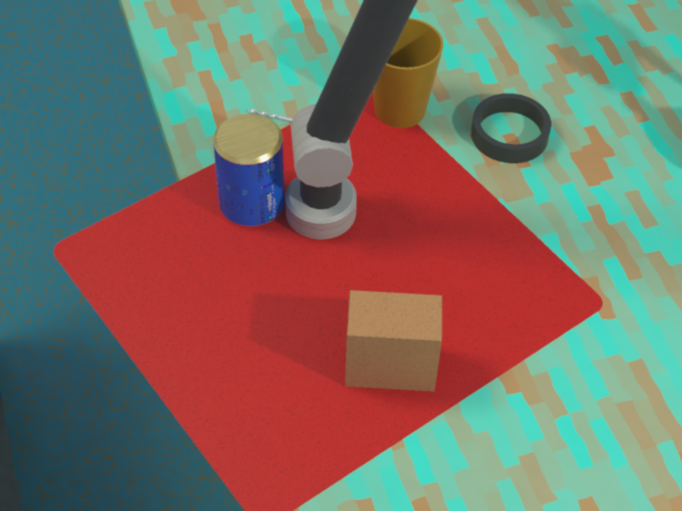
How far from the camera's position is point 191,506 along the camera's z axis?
198.0 centimetres

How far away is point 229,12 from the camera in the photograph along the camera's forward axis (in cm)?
158.7

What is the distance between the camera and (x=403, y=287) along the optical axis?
4.317 feet

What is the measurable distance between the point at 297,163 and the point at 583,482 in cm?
42.6

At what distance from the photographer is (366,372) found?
121.4 centimetres

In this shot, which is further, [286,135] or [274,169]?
[286,135]

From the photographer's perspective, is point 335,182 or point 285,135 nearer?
point 335,182

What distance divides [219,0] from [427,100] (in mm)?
339

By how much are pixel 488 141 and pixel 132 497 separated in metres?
0.927

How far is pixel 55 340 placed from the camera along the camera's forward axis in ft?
7.138

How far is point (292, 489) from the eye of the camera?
1165mm

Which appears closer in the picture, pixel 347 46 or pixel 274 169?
pixel 347 46

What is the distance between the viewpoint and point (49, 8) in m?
2.723

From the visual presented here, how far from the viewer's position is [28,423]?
2.070 m

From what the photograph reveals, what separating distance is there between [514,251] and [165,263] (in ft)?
1.253

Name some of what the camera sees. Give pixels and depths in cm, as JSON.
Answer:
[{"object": "box", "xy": [393, 340], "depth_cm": 116.7}, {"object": "cup", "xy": [408, 84], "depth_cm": 139.3}]

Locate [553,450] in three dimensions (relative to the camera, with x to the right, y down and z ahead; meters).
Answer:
(0.208, 0.191, 1.196)

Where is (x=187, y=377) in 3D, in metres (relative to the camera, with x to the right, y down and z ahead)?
(-0.156, 0.124, 1.241)
